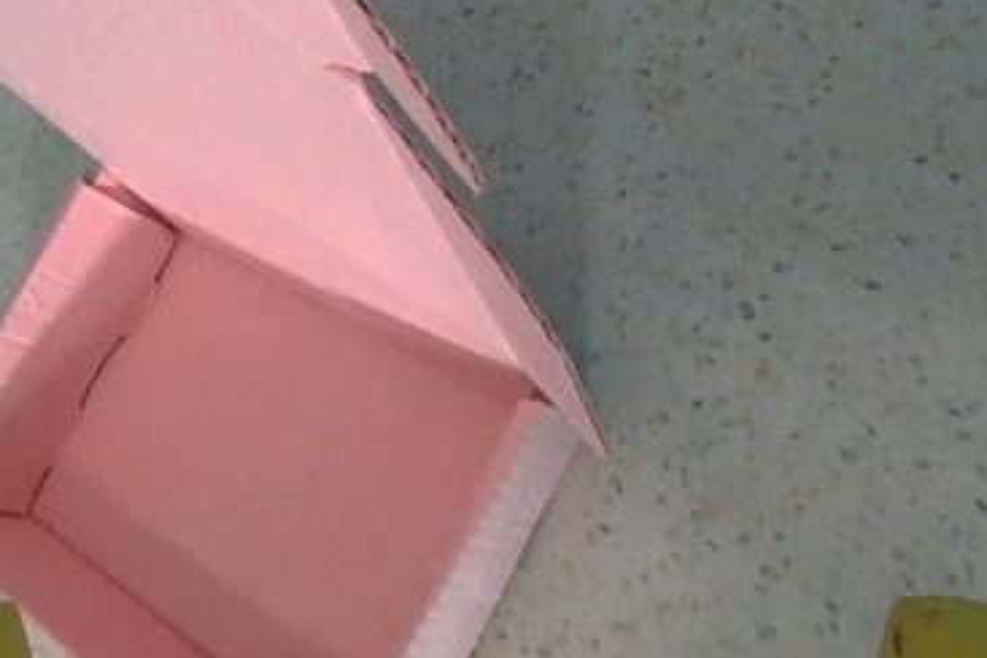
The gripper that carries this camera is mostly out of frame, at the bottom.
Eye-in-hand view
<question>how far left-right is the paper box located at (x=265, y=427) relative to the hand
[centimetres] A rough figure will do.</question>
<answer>Left: 5 centimetres</answer>
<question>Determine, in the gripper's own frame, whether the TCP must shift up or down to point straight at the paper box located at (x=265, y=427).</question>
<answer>Down</answer>
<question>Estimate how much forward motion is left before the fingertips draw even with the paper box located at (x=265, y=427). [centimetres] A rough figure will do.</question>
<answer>18 centimetres</answer>
